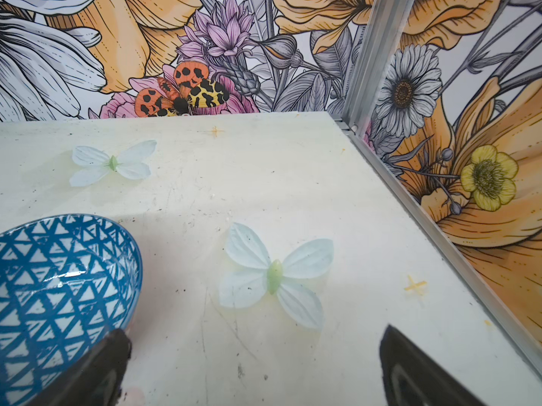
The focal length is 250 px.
(1) Lateral shift needed to align the end effector with the blue patterned bowl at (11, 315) in cm? Use a full sentence.
Solution: The off-center distance of the blue patterned bowl from the gripper centerline is 16 cm to the left.
(2) Please report the distance between the lens and the blue patterned bowl. Use cm. Use a full sentence.
Solution: Relative to the camera, the blue patterned bowl sits at a depth of 17 cm.
